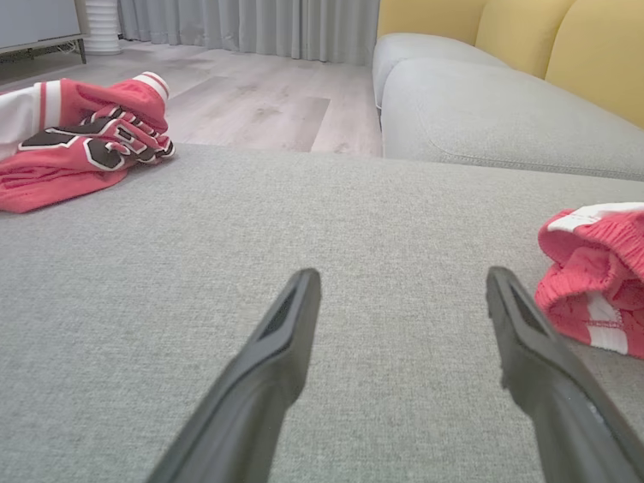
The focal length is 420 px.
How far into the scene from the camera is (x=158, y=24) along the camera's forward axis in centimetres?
370.9

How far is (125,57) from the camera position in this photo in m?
3.096

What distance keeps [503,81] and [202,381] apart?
117.2 centimetres

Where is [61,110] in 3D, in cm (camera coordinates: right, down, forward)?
(-20.7, -10.6, 37.5)

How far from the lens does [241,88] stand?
2462 millimetres

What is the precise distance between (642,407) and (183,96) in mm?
2339

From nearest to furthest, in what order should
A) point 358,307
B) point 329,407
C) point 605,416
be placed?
point 605,416 < point 329,407 < point 358,307

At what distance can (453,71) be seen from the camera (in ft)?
3.897

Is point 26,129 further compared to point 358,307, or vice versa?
point 26,129

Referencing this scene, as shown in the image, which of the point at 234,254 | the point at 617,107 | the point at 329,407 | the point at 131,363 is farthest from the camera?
the point at 617,107

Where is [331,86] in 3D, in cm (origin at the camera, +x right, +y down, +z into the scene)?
(7.1, -98.8, 271.4)

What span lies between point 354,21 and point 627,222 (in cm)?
379.9

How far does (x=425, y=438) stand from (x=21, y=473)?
0.158 m

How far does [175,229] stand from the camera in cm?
31.3

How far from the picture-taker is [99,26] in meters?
2.998

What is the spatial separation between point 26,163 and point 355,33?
3664mm

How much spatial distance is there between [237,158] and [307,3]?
356.1cm

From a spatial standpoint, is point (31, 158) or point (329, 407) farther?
point (31, 158)

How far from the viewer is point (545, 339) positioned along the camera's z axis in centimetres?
7.4

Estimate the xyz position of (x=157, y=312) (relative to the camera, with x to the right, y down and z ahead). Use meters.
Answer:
(-0.086, 0.038, 0.242)

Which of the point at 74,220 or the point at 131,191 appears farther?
the point at 131,191

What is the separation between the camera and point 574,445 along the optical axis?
0.188 ft

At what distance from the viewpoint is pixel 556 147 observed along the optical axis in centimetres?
64.5
